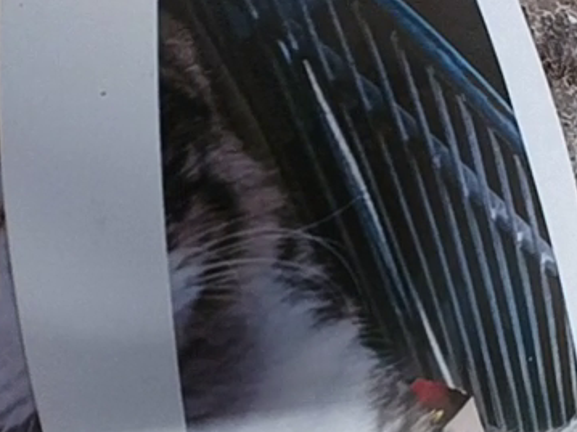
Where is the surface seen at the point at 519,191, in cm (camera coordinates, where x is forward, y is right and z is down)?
(13.1, 5.8, -0.7)

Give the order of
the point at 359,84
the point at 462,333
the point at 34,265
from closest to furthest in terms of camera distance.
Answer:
the point at 34,265
the point at 359,84
the point at 462,333

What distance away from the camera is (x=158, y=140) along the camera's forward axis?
0.085 meters

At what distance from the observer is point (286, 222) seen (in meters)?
0.098

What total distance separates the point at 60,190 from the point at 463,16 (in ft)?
0.303

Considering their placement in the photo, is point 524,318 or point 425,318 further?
point 524,318

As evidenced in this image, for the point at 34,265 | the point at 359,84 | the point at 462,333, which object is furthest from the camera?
the point at 462,333

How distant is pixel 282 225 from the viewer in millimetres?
98

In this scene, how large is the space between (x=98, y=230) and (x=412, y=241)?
0.209ft

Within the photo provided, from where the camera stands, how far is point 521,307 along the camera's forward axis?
0.137 m

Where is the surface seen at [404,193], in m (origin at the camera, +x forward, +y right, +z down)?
(0.111, 0.024, -0.005)

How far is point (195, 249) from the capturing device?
0.090m

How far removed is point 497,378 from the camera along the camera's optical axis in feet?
0.443

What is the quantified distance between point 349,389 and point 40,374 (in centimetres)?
6.2

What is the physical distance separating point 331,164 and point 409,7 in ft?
0.126

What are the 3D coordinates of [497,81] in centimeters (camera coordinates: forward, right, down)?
(12.3, 4.9, -3.3)

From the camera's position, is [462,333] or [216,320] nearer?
[216,320]

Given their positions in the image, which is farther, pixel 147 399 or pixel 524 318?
pixel 524 318

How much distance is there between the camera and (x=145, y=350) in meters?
0.087

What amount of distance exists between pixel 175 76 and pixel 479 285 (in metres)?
0.085

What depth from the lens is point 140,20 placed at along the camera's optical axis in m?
0.081

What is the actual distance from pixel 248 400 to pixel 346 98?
59 millimetres

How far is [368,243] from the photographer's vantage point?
108 mm
